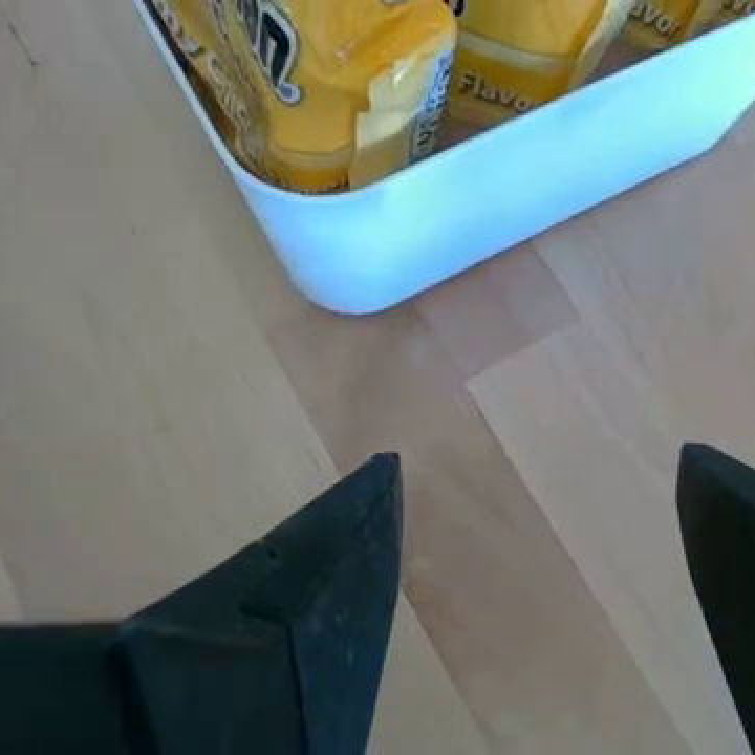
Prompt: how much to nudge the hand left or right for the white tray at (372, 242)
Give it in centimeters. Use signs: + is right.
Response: -3.5

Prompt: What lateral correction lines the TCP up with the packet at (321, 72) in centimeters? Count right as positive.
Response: -3.8

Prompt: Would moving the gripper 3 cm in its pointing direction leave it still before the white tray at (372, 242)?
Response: yes

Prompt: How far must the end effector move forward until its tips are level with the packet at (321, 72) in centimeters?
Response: 4.1

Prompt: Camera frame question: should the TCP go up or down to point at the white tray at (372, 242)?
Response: up

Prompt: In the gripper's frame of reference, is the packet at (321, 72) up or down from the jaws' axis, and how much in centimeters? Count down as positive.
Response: -6.5

